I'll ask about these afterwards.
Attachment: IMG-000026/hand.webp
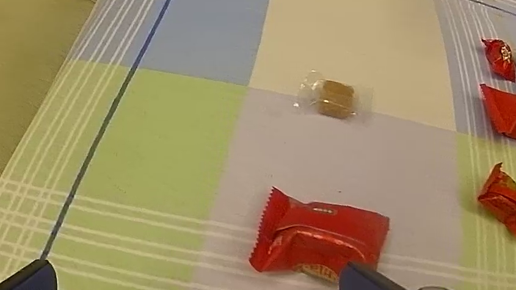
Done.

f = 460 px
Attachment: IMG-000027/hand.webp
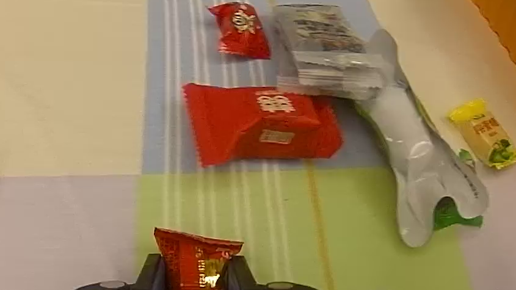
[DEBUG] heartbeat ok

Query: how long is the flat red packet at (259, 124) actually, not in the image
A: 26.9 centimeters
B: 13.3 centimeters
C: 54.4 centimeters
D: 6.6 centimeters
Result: D: 6.6 centimeters
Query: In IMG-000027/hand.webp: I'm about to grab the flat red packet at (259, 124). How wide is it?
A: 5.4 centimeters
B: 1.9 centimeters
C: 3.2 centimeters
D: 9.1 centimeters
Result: C: 3.2 centimeters
